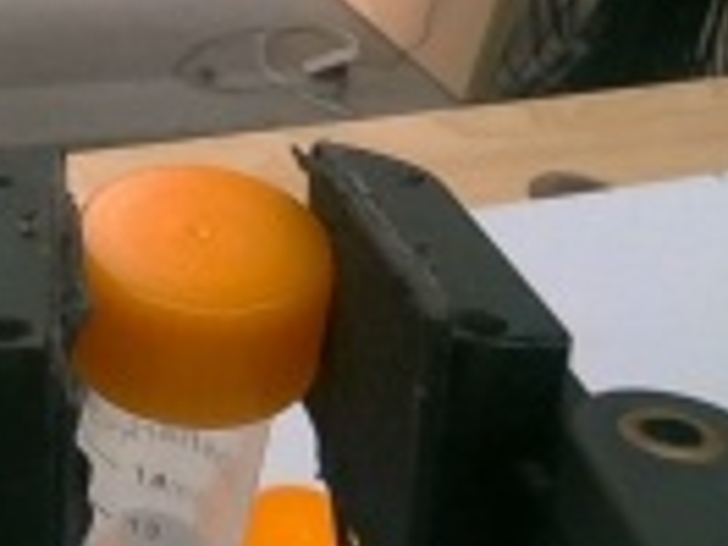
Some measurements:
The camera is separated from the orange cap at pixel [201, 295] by 0.096 meters.
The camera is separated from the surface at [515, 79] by 2.065 meters.
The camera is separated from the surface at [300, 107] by 1.990 meters.
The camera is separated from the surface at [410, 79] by 2.169 meters.
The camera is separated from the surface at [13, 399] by 0.076 meters.
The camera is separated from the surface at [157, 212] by 0.105 meters.
